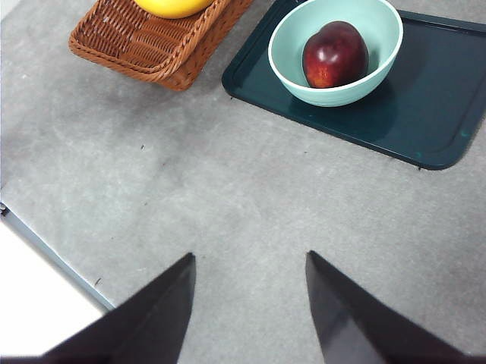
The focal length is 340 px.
Of the dark tray at pixel <421, 117> and the basket at pixel <150, 48>, which one is farther from the gripper's fingertips?
basket
In the wrist camera image, does the teal bowl at pixel <377, 20> need to be moved right or left to be at the basket at pixel <150, 48>?
left
In the picture, does the path from the dark tray at pixel <421, 117> to the teal bowl at pixel <377, 20> go down or up?
up
Would 0.11m of travel straight ahead put the fingertips further forward than the teal bowl at pixel <377, 20>?
no
